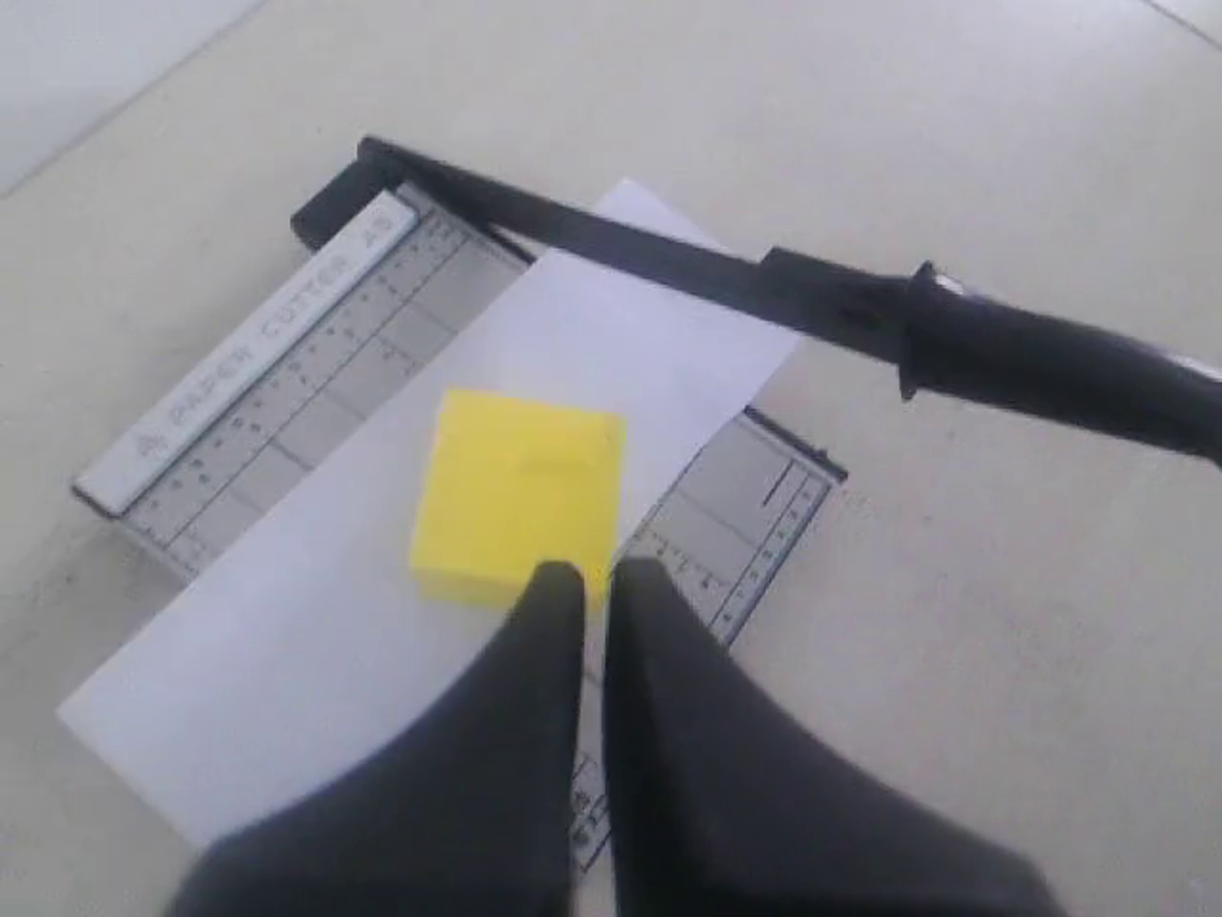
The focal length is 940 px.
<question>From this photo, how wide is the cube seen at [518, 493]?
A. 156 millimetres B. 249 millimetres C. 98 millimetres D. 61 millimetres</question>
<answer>D.</answer>
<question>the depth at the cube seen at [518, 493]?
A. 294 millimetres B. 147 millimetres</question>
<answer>A.</answer>
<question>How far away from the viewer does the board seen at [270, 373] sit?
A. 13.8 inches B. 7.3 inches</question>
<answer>A.</answer>
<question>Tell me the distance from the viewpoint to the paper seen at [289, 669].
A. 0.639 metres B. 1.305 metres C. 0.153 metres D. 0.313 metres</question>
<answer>D.</answer>
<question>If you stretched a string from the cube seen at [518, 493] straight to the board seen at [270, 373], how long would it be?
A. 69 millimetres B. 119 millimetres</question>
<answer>B.</answer>
